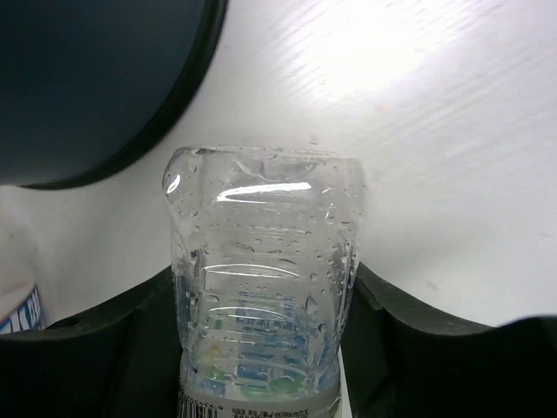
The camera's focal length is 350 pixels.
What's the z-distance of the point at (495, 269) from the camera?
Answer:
approx. 153 millimetres
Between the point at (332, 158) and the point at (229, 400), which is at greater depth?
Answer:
the point at (332, 158)
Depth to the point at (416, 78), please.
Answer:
approx. 149 millimetres
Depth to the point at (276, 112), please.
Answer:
approx. 165 millimetres
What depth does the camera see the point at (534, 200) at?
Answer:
approx. 146 millimetres
